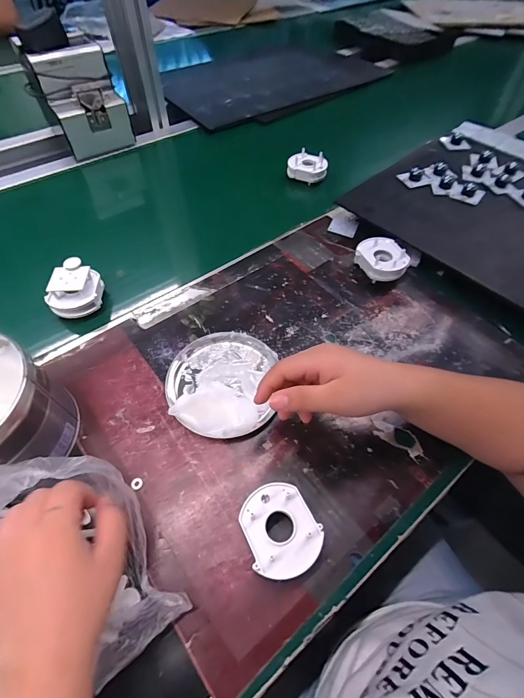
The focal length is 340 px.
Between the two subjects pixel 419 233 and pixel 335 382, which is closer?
pixel 335 382

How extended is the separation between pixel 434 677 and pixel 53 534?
0.885 ft

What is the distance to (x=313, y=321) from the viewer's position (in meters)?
0.44

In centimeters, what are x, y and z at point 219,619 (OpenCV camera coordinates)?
(-3.5, 21.8, 27.4)

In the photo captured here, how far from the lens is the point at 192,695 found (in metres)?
0.25

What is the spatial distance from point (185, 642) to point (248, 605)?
0.05 metres

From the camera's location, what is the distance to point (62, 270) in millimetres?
429

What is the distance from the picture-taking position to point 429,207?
53.3 cm

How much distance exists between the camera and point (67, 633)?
19.4 cm

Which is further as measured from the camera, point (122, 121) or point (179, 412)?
point (122, 121)

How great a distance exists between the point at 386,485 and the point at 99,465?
0.26 metres

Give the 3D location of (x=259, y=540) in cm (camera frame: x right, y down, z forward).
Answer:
(-0.2, 15.8, 28.0)

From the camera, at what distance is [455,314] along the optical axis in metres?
0.46

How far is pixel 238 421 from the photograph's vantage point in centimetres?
35.0

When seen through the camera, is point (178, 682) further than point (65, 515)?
Yes

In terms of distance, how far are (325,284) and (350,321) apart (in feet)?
0.24

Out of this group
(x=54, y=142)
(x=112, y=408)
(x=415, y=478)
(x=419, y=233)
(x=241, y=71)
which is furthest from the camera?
(x=241, y=71)

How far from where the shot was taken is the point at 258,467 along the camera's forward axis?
340 millimetres

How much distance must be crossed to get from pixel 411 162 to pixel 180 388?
1.828 feet

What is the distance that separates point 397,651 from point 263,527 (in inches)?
5.70

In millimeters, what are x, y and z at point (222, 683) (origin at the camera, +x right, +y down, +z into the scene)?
(-29, 249, 252)

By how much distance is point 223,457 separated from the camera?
34.5 cm

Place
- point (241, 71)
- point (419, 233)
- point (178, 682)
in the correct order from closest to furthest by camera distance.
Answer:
1. point (178, 682)
2. point (419, 233)
3. point (241, 71)
